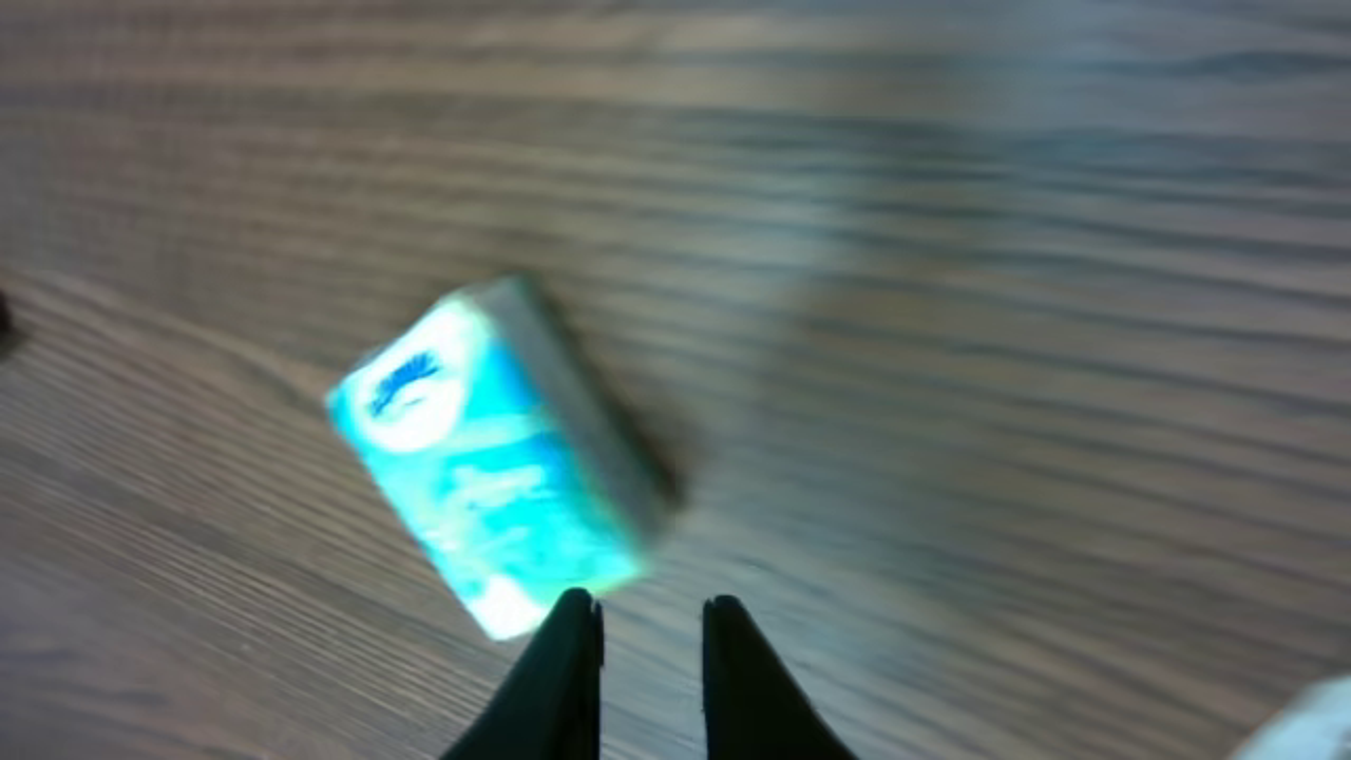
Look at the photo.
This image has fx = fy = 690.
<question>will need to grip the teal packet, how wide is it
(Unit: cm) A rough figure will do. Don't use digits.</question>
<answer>Five centimetres</answer>
